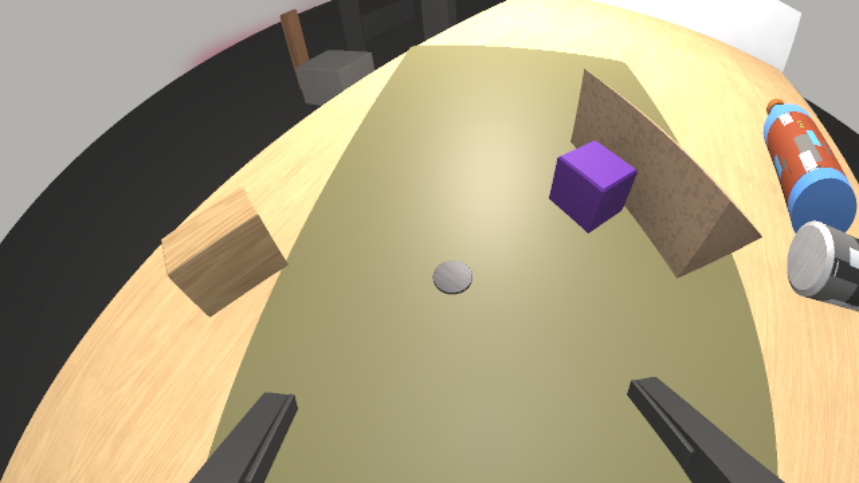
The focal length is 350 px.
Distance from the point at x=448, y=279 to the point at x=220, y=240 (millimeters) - 122 millimeters
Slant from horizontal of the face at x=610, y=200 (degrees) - 90 degrees
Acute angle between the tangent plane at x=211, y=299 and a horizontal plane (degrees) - 90 degrees
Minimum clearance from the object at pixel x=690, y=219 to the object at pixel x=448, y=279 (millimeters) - 118 millimeters
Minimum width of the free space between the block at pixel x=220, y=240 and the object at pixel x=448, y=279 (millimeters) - 88 millimeters
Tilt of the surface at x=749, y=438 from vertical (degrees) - 90 degrees
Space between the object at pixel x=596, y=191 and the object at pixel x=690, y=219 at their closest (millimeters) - 6 millimeters
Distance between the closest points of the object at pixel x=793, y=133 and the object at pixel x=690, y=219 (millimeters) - 43 millimeters
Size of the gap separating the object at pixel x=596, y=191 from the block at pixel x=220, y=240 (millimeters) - 169 millimeters
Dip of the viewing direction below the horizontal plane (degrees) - 50 degrees
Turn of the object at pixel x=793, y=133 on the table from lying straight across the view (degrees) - 59 degrees
